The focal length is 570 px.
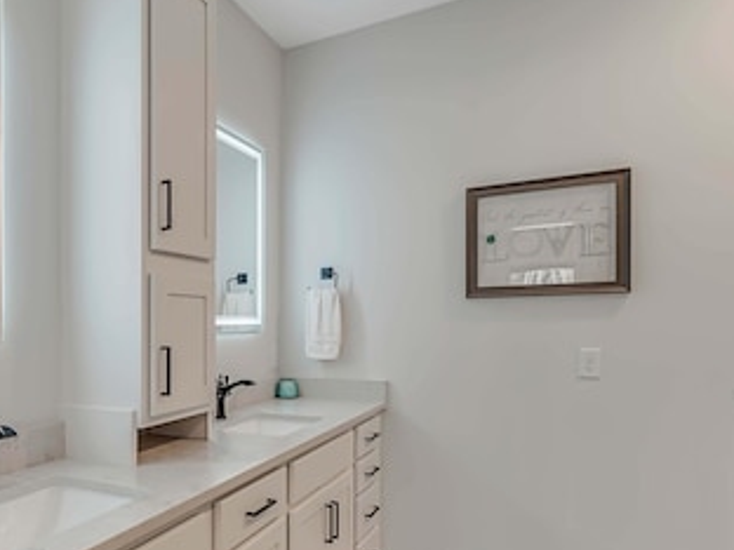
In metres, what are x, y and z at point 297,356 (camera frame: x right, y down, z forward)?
(-0.39, 0.44, 2.99)

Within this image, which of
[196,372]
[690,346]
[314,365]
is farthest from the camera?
[314,365]

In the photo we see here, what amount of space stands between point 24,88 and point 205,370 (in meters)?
1.02

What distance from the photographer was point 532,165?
272 cm

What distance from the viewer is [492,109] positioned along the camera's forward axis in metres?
2.80

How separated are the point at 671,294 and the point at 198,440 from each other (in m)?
1.87

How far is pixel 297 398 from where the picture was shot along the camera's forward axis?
115 inches

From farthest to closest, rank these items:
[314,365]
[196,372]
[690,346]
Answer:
[314,365] > [690,346] > [196,372]

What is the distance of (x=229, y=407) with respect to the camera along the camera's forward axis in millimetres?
2531

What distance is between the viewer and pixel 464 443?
2702 mm

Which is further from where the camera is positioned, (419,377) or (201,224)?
(419,377)

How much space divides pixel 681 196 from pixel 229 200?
1797 millimetres

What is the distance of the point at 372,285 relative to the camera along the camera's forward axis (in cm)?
288

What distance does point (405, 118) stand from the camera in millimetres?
2912

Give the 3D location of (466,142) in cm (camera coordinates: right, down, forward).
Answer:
(39, -57, 281)

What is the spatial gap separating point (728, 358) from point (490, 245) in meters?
0.92

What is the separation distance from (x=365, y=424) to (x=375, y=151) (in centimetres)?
131

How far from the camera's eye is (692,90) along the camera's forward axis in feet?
8.49

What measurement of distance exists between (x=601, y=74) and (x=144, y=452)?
2304mm

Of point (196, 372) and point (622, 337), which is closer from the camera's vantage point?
point (196, 372)

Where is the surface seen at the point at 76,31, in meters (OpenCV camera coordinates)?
(-0.88, -0.73, 1.64)

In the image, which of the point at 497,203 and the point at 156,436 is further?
the point at 497,203

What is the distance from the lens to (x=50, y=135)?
5.22ft
